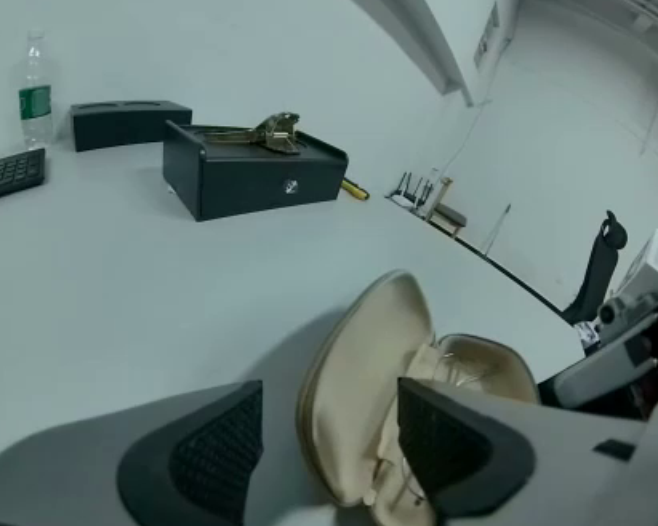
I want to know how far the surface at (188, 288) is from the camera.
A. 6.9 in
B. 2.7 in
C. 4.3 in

A

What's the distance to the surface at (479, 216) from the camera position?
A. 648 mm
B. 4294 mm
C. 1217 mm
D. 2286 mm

D

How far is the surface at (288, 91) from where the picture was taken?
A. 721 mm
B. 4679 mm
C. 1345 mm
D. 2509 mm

A

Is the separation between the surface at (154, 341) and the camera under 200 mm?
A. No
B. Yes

B

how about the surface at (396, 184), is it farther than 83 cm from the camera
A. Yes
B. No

A

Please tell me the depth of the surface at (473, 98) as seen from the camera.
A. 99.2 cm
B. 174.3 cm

B

